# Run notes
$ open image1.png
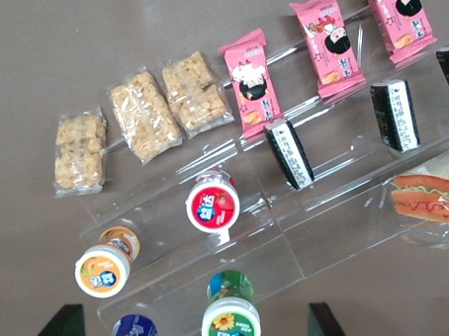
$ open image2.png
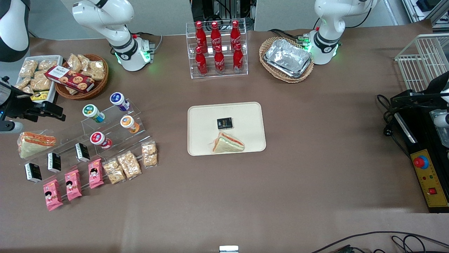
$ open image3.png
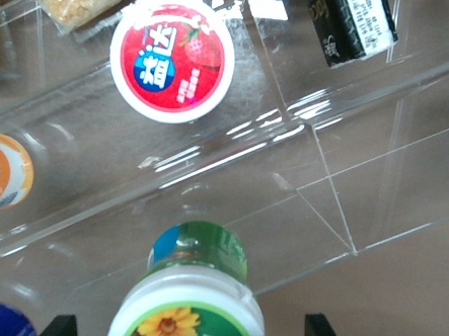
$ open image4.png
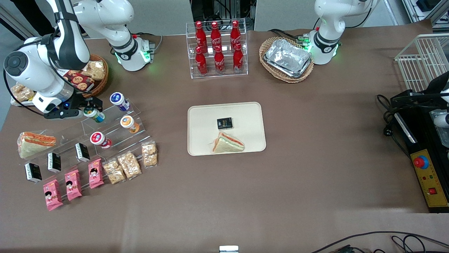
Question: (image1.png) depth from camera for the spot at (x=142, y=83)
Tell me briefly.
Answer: I'd say 51.0 centimeters.

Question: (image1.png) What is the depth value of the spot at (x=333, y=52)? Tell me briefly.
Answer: I'd say 46.6 centimeters.

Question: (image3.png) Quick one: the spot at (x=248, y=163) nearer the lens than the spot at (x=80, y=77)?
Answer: yes

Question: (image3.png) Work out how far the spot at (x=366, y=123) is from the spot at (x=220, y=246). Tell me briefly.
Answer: Looks like 22.7 centimeters.

